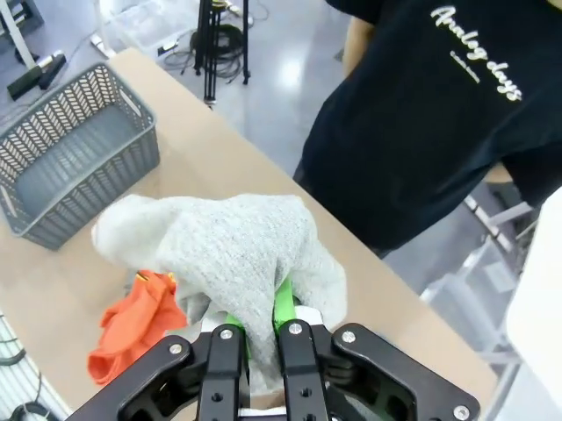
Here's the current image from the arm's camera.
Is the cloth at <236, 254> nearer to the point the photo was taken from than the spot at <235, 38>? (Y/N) Y
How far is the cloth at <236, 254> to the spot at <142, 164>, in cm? Approx. 47.1 cm
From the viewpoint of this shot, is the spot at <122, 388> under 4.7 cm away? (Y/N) N
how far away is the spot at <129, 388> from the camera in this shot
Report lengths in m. Approx. 0.075 m
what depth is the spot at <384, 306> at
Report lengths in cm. Approx. 55.3 cm
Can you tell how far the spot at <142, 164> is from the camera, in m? Approx. 0.518 m
